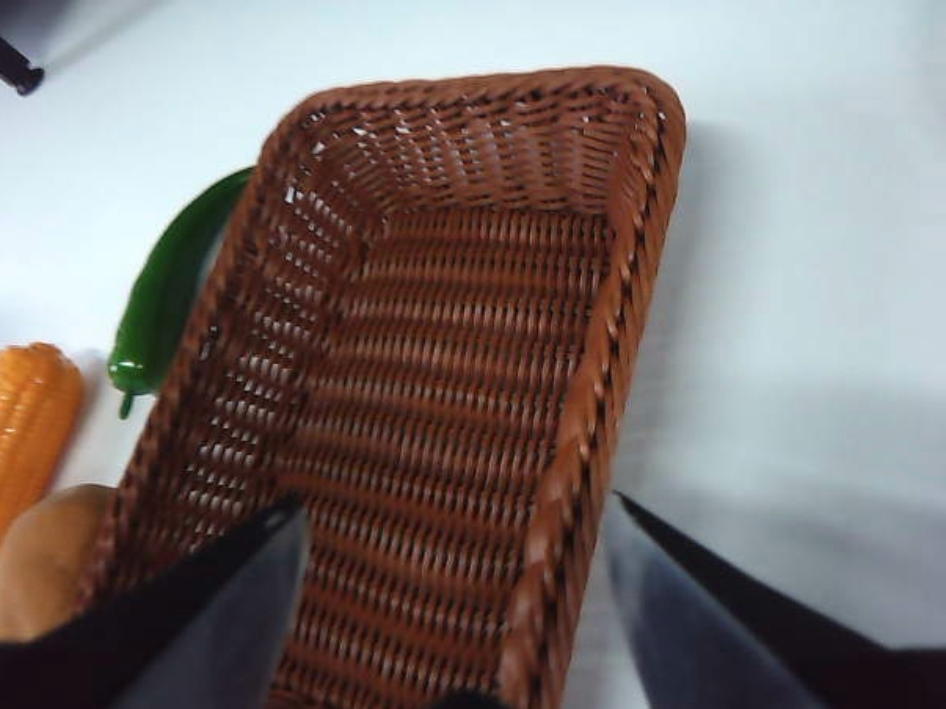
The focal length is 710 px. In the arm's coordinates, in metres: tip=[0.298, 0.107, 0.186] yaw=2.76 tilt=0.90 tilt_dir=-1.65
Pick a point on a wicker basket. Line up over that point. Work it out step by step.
Wicker basket: pixel (407, 356)
Where the gripper would land: (612, 648)
Gap right in the image ≈ -0.078 m
Gap up in the image ≈ 0.125 m
Image right, in the arm's axes = (cos(yaw), sin(yaw)) = (cos(2.76), sin(2.76)) = (-0.928, 0.372)
Image up, in the arm's axes = (-sin(yaw), cos(yaw)) = (-0.372, -0.928)
Move = gap right × image right + gap up × image up = -0.078 × (-0.928, 0.372) + 0.125 × (-0.372, -0.928) = (0.026, -0.145) m
Target = tip + move = (0.298, 0.107) + (0.026, -0.145) = (0.324, -0.038) m
Length of the move = √(0.026² + (-0.145)²) = 0.147 m
Lined up to begin with (within 0.02 m)? 0.147 ≥ 0.02, so no
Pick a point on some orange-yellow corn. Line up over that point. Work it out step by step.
Orange-yellow corn: pixel (16, 419)
Where the gripper would land: (612, 648)
Gap right in the image ≈ -0.296 m
Gap up in the image ≈ 0.118 m
Image right, in the arm's axes = (cos(yaw), sin(yaw)) = (cos(2.76), sin(2.76)) = (-0.928, 0.372)
Image up, in the arm's axes = (-sin(yaw), cos(yaw)) = (-0.372, -0.928)
Move = gap right × image right + gap up × image up = -0.296 × (-0.928, 0.372) + 0.118 × (-0.372, -0.928) = (0.231, -0.220) m
Target = tip + move = (0.298, 0.107) + (0.231, -0.220) = (0.529, -0.113) m
Length of the move = √(0.231² + (-0.220)²) = 0.319 m
Lined up to begin with (within 0.02 m)? 0.319 ≥ 0.02, so no
